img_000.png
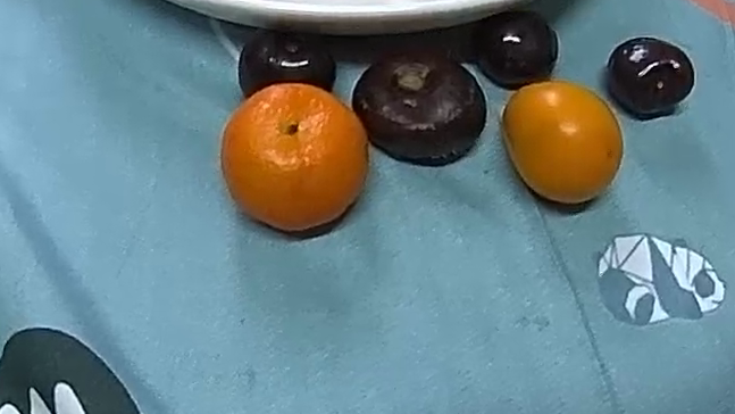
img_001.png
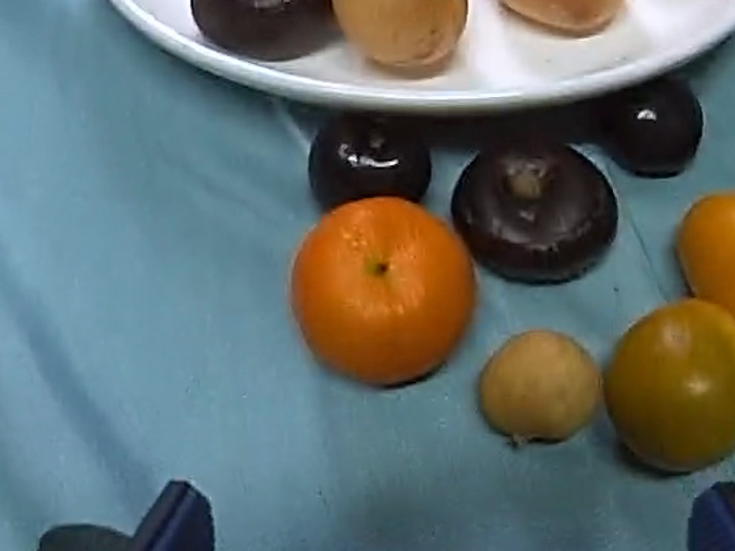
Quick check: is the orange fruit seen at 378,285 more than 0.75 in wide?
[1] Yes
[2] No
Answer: 1
